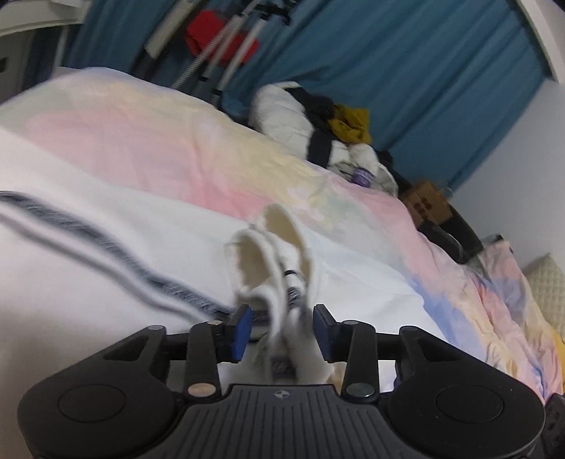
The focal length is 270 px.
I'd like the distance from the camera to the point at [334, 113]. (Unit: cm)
128.6 cm
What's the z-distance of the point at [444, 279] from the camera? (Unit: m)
0.680 m
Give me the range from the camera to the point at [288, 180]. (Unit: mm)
479 mm
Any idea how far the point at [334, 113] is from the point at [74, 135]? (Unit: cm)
126.0 cm
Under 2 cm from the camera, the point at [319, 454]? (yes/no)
no
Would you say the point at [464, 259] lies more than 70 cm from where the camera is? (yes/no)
yes
